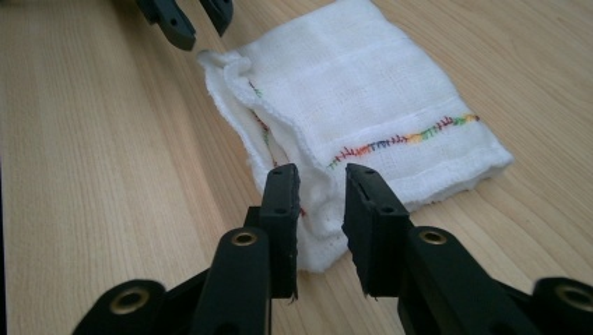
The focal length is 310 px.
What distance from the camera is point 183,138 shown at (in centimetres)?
17.8

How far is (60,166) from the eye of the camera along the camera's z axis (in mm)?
165

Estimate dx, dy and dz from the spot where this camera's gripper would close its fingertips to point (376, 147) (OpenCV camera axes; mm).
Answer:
(32, -17, 40)

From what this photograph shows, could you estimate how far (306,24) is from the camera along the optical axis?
0.614 ft

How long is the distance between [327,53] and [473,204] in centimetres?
11.7

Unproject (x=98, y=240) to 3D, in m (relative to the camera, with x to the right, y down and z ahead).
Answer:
(-0.095, 0.035, 0.145)

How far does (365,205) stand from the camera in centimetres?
7.6

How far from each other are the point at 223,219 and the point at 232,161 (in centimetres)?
3.5

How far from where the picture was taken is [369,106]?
16.1cm

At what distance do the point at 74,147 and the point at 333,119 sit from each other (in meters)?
0.147

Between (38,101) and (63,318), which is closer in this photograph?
(63,318)

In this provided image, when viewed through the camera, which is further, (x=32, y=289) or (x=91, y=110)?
(x=91, y=110)

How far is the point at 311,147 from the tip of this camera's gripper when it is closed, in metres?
0.047

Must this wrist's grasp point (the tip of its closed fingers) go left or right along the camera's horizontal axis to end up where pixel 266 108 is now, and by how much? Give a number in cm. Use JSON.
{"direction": "left", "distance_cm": 2.0}

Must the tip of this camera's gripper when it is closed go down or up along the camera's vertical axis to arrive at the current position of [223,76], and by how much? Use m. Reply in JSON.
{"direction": "up", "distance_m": 0.052}

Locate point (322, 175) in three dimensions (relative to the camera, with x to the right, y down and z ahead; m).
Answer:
(0.010, 0.003, 0.120)

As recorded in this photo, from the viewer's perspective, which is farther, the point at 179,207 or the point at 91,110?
the point at 91,110

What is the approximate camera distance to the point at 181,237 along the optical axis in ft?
0.485

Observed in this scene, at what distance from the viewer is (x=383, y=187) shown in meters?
0.082

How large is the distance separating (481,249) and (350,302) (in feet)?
0.240

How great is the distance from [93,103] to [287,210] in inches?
7.01

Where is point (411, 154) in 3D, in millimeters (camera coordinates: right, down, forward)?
(58, -7, 151)

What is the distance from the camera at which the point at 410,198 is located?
144 mm

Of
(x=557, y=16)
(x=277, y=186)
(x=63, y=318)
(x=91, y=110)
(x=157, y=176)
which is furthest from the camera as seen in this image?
(x=557, y=16)

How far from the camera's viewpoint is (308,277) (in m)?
0.138

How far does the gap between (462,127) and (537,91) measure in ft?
0.352

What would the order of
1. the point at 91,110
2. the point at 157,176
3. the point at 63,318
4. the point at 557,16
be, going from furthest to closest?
the point at 557,16 > the point at 91,110 > the point at 157,176 > the point at 63,318
